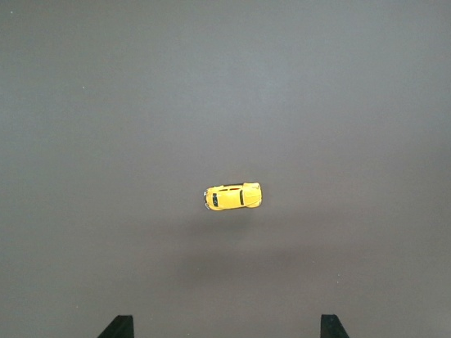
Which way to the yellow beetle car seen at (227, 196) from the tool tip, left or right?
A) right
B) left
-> B
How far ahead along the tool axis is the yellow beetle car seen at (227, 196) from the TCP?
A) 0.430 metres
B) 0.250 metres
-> A
